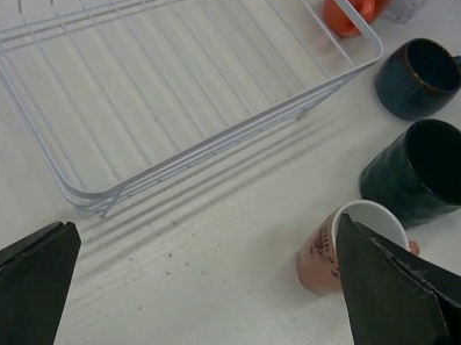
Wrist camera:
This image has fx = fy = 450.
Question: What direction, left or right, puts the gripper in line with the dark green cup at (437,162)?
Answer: Right

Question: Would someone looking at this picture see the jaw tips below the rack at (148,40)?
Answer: Yes

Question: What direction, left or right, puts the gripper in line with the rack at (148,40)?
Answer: Left

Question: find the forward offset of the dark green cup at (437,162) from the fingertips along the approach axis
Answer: About 22.8 cm

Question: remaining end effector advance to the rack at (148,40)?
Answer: About 34.3 cm

